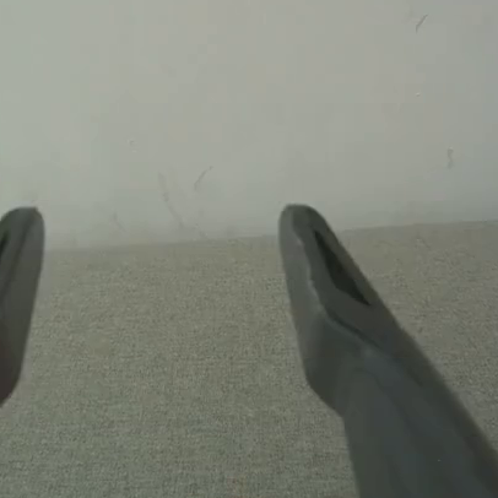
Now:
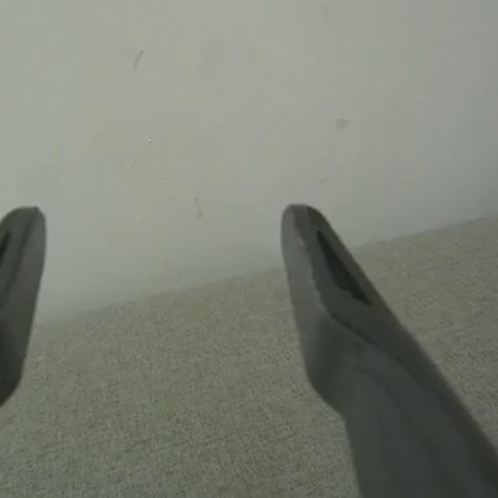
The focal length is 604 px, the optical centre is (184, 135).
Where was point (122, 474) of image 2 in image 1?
[420, 333]
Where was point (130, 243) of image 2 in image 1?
[384, 182]
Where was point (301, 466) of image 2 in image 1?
out of view
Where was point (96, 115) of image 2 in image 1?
[374, 69]
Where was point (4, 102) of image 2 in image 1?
[299, 50]
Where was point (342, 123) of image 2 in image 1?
out of view
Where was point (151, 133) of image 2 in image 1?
[420, 88]
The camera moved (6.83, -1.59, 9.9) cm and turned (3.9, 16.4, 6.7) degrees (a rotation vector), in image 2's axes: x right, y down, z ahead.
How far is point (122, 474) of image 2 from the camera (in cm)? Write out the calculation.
Match in image 1: (420, 333)
Lens distortion: small
Corrected for the turn = (420, 333) rotated by (-3.9, -16.4, -6.7) degrees = (262, 346)
Disparity in x = 262 - 122 = 140 px
Pixels from centre = 262 - 184 = 78 px
Depth = (focal length * move right - pixels from centre * move ahead) / disparity = (604 * 6.83 - 78 * 9.9) / 140 = (4125.32 - 772.2) / 140 = 3353.12 / 140 = 24.0 cm
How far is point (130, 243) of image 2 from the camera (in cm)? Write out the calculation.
Match in image 1: (384, 182)
Lens distortion: small
Corrected for the turn = (384, 182) rotated by (-3.9, -16.4, -6.7) degrees = (211, 208)
Disparity in x = 211 - 130 = 81 px
Pixels from centre = 211 - 184 = 27 px
Depth = (focal length * move right - pixels from centre * move ahead) / disparity = (604 * 6.83 - 27 * 9.9) / 81 = (4125.32 - 267.3) / 81 = 3858.02 / 81 = 47.6 cm
